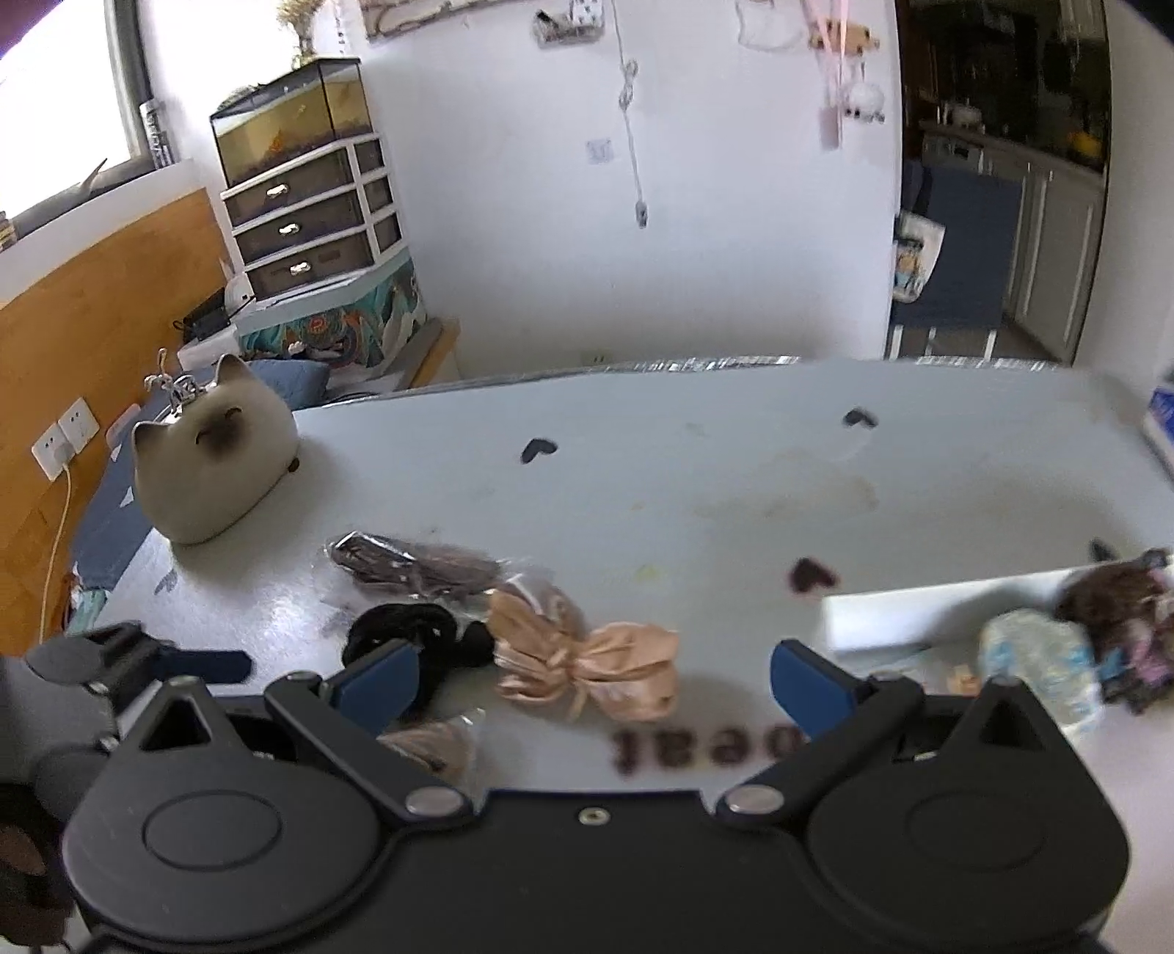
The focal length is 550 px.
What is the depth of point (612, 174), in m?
1.026
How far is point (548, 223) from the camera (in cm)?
111.4
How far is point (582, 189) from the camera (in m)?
1.055
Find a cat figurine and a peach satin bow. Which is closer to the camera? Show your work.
Cat figurine: at (226, 442), depth ~ 38.5 cm
Peach satin bow: at (621, 664), depth ~ 24.2 cm
Depths: 24.2 < 38.5
Closer to the camera: peach satin bow
